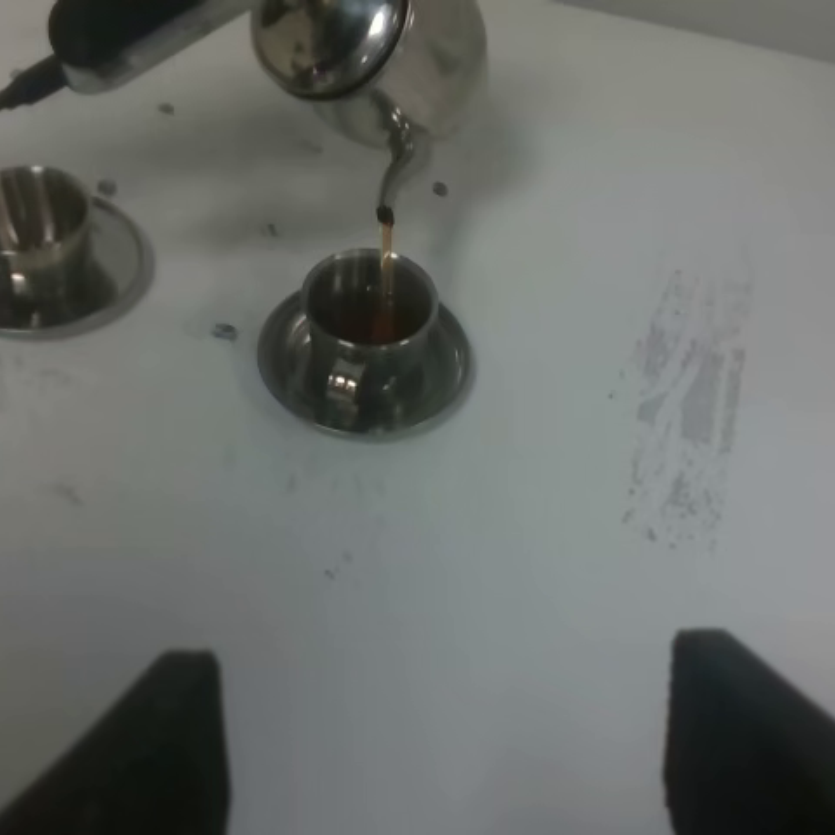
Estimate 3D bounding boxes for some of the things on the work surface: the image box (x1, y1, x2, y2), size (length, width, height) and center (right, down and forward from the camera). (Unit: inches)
1. metal saucer: [257, 292, 473, 440], [3.8, 2.7, 0.8], [-0.9, -0.9, 18.2] in

